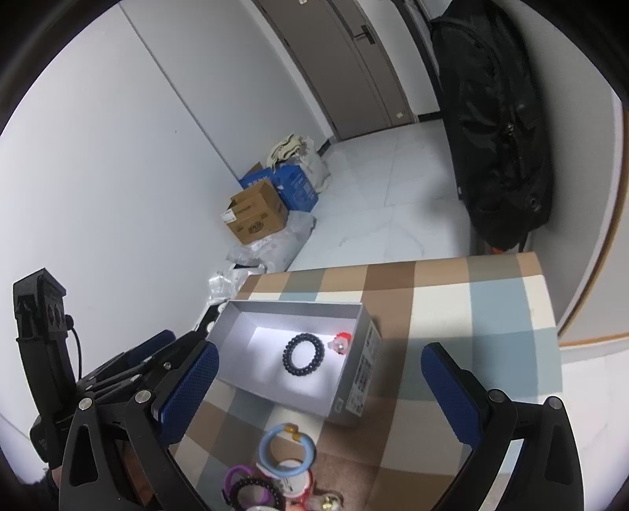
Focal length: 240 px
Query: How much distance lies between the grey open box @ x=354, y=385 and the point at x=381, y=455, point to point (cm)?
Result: Around 6.8 centimeters.
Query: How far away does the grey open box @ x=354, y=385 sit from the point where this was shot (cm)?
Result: Its depth is about 17.5 centimeters.
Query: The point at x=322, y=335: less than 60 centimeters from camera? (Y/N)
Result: Y
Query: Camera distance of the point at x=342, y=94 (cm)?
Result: The point at x=342, y=94 sits about 186.1 centimeters away.
